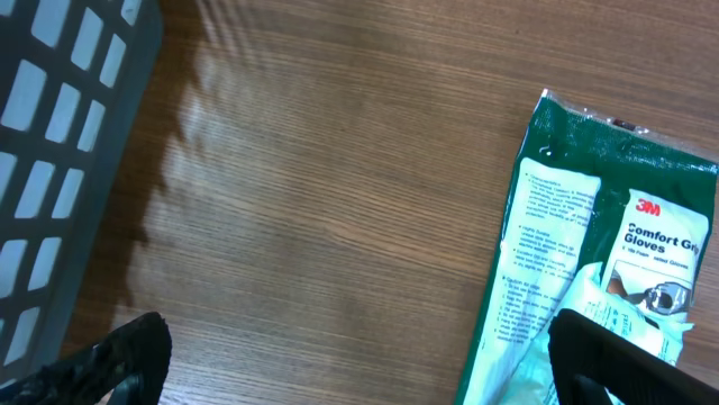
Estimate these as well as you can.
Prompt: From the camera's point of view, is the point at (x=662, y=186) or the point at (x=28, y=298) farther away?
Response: point at (x=662, y=186)

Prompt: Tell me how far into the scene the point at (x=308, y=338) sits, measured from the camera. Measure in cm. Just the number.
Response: 23.4

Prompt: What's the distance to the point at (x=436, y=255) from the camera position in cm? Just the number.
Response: 24.0

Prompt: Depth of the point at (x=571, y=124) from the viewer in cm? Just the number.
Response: 24.1

